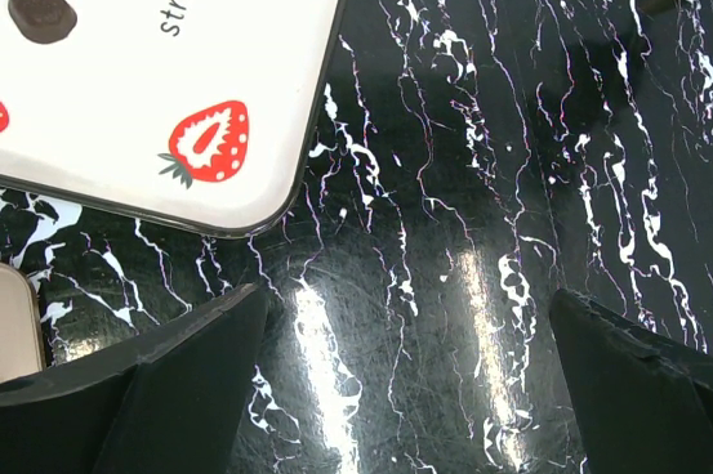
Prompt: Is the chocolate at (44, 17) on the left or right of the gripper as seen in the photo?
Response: Left

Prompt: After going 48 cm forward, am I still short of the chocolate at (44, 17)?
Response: Nope

